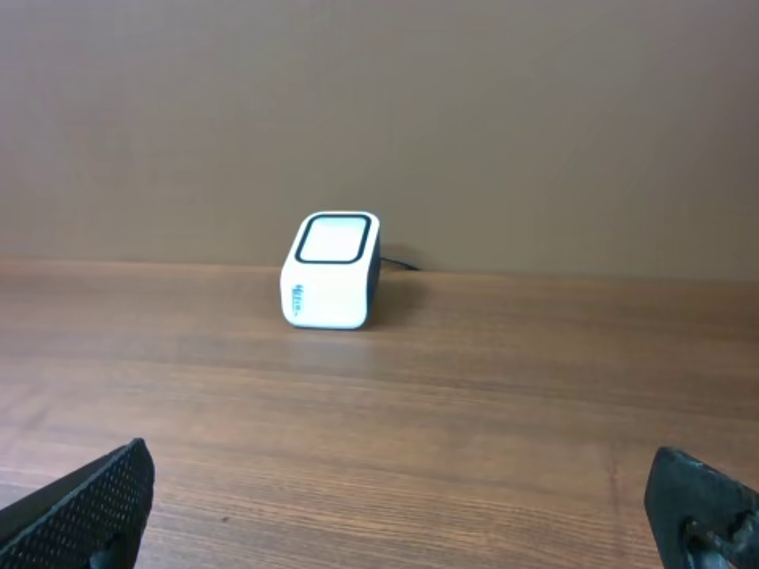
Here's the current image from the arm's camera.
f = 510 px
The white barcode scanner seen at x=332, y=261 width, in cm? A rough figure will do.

approx. 10 cm

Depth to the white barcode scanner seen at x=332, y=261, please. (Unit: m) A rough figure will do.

approx. 0.52 m

